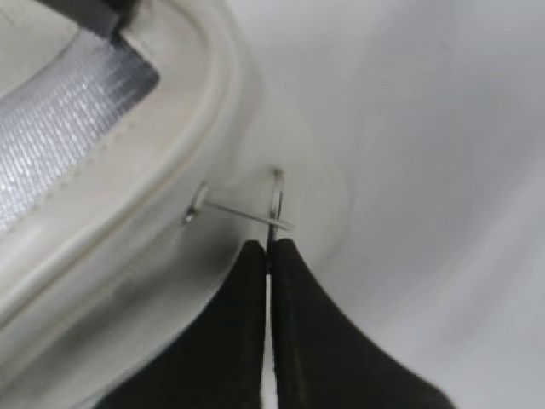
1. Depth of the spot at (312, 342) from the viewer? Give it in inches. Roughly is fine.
3in
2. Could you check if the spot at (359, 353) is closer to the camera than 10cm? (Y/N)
Y
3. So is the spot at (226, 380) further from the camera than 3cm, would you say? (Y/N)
Y
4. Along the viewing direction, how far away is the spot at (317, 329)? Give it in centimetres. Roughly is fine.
8cm
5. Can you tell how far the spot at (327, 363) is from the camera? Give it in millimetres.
65mm
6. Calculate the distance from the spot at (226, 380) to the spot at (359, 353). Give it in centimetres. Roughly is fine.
2cm
